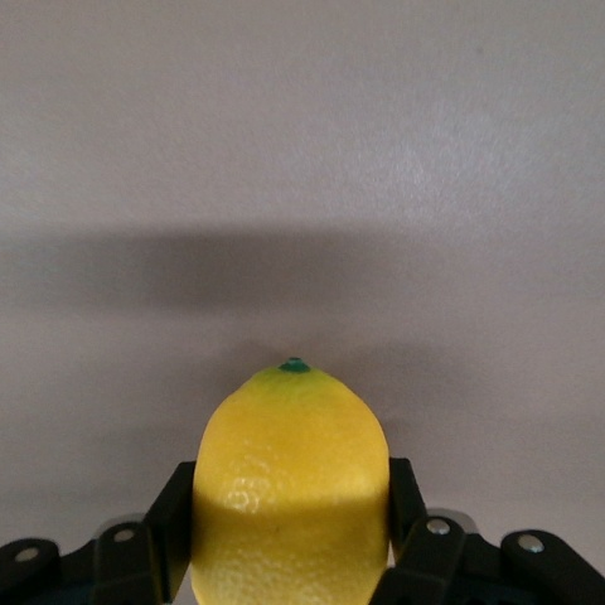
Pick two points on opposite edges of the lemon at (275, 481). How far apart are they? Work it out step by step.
Actual span ≈ 5.6 cm
Edges: (194, 481), (388, 481)
Apparent span = 388 - 194 = 194 px
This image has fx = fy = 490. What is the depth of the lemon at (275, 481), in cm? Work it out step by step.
Depth = focal length · actual span / apparent span = 490 · 5.6 / 194 = 14.1 cm
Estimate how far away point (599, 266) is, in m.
0.172
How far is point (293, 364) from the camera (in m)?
0.162
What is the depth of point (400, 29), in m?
0.158
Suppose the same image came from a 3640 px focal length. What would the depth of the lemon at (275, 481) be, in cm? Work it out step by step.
Depth = focal length · actual span / apparent span = 3640 · 5.6 / 194 = 105.1 cm
